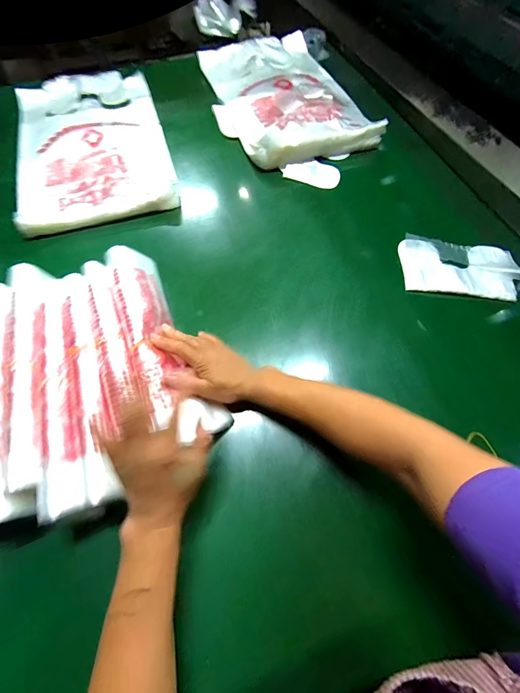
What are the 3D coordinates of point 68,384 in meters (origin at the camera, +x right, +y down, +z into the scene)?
(-0.230, 0.045, 0.363)

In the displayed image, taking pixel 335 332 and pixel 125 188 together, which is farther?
pixel 125 188

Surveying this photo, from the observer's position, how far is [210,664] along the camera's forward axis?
0.999 feet

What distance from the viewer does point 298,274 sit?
527 mm

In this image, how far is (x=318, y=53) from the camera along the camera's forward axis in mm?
822

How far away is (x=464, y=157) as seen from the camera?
23.78 inches

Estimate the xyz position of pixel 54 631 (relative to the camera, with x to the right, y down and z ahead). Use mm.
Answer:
(-257, 356, 378)

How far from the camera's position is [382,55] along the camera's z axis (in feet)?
2.505

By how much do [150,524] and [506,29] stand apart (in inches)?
34.56

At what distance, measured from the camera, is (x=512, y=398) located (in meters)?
0.474

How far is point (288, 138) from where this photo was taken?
600 millimetres

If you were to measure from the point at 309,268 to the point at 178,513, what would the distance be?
0.417m

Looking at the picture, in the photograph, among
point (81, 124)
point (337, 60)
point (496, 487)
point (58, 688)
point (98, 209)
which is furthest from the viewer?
point (337, 60)

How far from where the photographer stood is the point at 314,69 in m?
0.788

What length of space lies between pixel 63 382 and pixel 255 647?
1.189 ft

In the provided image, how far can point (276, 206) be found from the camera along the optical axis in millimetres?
602

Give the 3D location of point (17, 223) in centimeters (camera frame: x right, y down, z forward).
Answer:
(-41.9, -21.2, 52.4)

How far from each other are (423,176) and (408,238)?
0.757ft

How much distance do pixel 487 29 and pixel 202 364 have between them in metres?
0.755

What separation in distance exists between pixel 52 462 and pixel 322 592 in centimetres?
33.7

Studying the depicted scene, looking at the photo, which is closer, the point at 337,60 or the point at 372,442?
the point at 372,442

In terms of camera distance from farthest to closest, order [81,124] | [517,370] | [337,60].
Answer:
[337,60], [81,124], [517,370]
